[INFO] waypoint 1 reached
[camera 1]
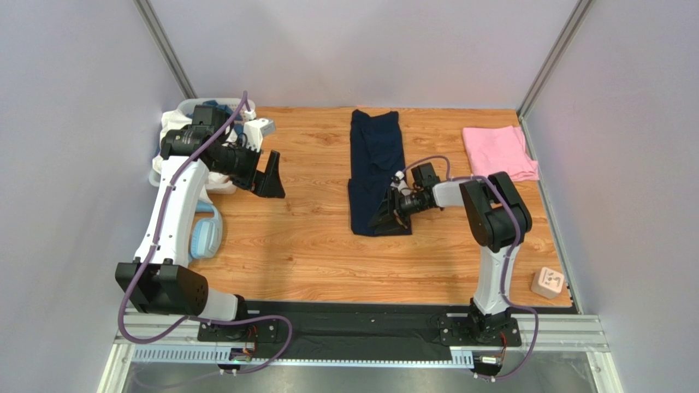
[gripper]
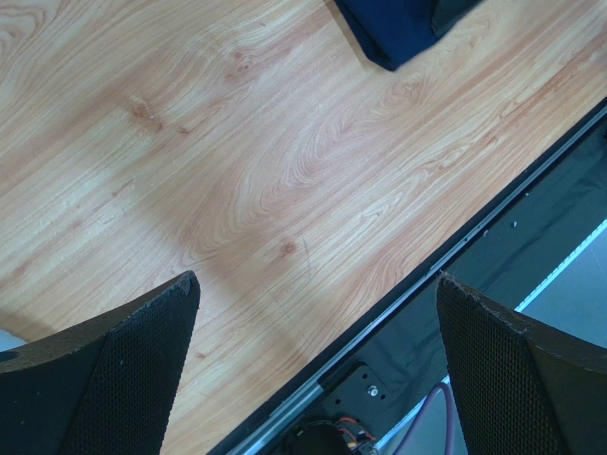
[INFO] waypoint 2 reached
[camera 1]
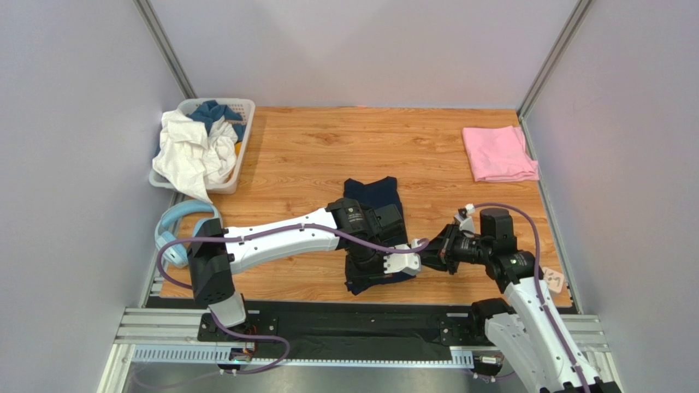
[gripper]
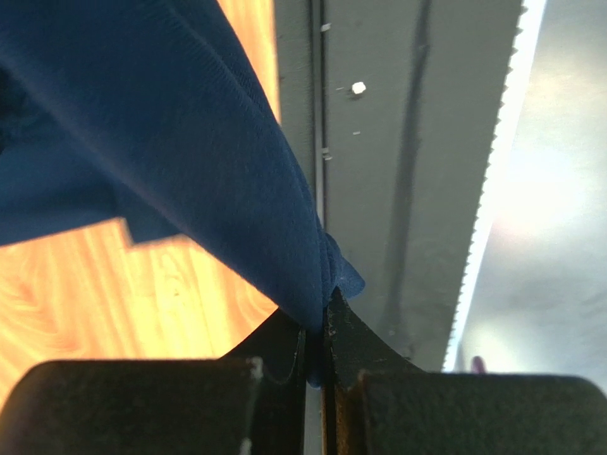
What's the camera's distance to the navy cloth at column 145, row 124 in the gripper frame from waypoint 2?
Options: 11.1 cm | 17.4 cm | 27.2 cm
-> 11.1 cm
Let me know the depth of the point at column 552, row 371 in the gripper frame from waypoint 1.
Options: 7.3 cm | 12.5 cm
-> 7.3 cm
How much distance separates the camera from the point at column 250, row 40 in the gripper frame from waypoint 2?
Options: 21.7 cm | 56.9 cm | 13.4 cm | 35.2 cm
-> 21.7 cm
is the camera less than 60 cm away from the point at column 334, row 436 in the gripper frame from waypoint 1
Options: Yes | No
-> Yes
